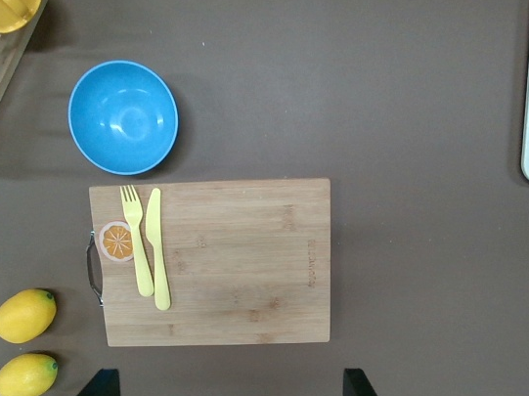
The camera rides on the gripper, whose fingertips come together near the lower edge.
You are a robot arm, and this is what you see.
Work out how far the gripper fingertips are from the bowl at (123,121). Answer: 42.4 cm
Work out how far the gripper fingertips are from the orange at (114,235). Answer: 41.0 cm
